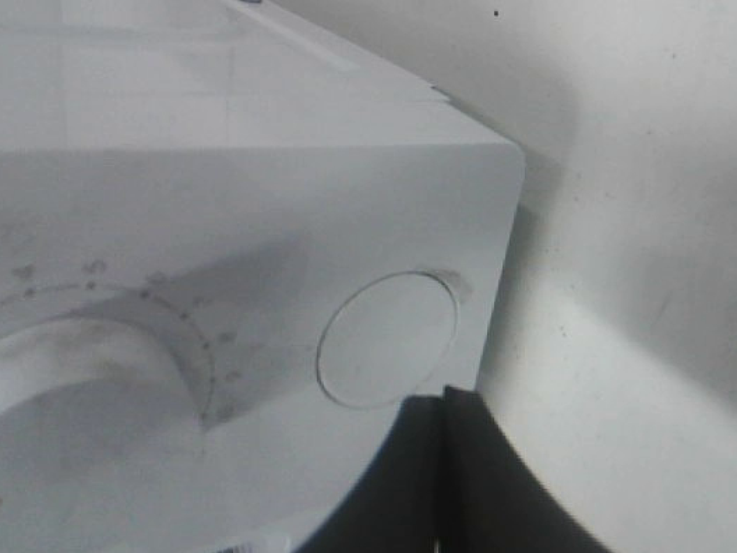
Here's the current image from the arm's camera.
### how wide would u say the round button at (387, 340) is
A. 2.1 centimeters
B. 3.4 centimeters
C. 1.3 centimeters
B

